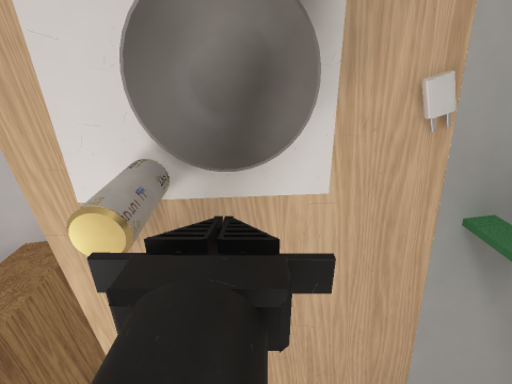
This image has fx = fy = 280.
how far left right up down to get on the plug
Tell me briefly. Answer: You'd go 22.6 cm right and 7.5 cm up.
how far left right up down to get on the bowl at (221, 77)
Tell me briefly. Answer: You'd go 1.9 cm left and 9.5 cm up.
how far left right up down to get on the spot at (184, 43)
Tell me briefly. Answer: You'd go 5.5 cm left and 12.8 cm up.
